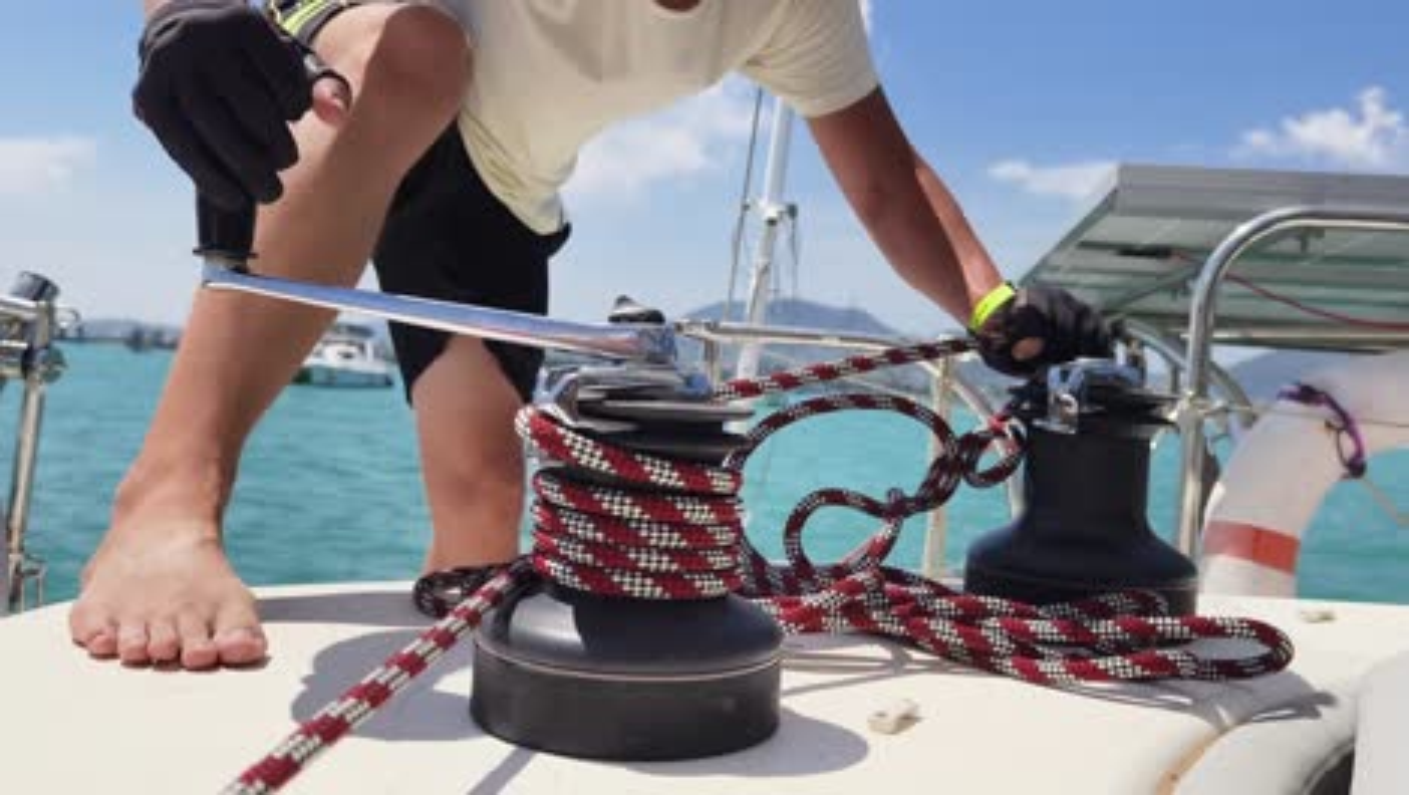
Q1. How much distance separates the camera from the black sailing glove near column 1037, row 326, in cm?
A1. 145.1 cm

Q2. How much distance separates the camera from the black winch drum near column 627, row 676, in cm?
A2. 102.9 cm

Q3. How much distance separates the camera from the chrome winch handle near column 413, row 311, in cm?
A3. 107.9 cm

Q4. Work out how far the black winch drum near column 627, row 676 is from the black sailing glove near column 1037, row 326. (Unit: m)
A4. 0.537 m

